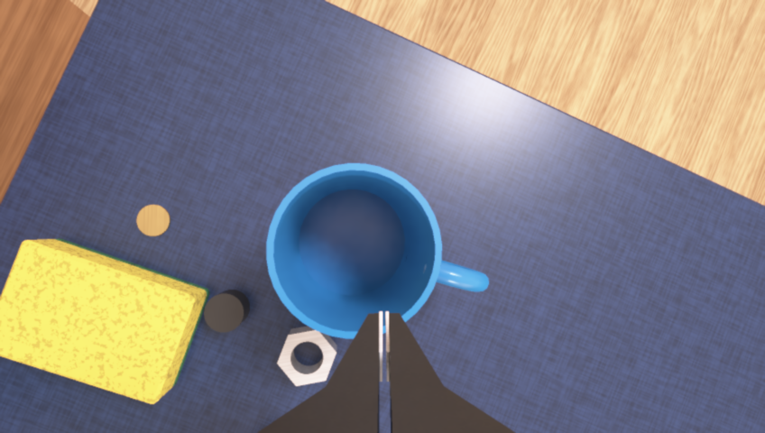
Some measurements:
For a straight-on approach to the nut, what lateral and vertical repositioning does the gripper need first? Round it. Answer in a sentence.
The horizontal and vertical correction to target the nut is 0.05 m left and 0.12 m down.
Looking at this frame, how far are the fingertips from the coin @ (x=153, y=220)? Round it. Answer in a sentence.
From the end effector fingertips to the coin @ (x=153, y=220) it is 0.21 m.
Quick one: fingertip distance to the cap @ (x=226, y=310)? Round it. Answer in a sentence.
The distance separating the cap @ (x=226, y=310) from the fingertips is 0.17 m.
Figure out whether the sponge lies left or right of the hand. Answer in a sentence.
To grasp the sponge, the jaws have to slide left.
